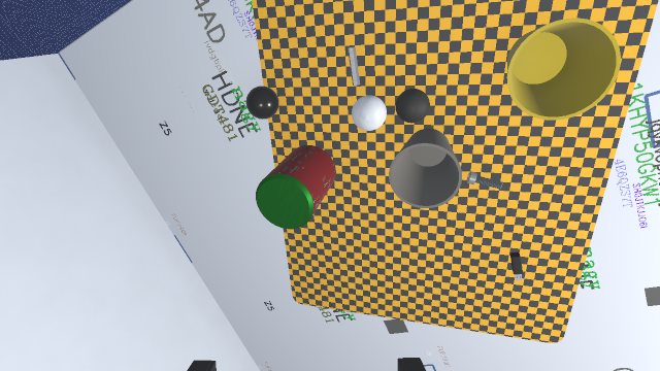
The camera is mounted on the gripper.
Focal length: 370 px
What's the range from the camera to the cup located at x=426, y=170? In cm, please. 46.9 cm
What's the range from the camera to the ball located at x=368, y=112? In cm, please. 42.9 cm
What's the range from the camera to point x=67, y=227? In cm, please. 54.5 cm
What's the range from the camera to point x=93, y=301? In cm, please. 54.9 cm
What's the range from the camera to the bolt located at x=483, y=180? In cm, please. 45.7 cm
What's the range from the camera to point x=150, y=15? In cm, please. 49.8 cm
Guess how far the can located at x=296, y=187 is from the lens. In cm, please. 41.9 cm
